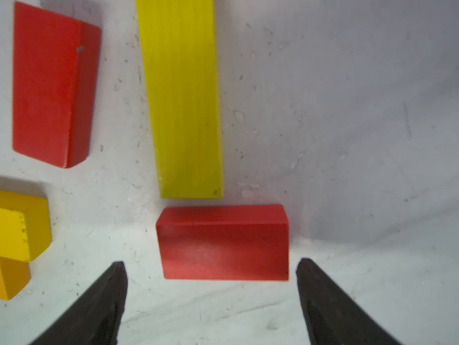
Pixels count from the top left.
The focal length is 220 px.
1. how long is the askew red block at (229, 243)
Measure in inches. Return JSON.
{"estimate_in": 2.4}
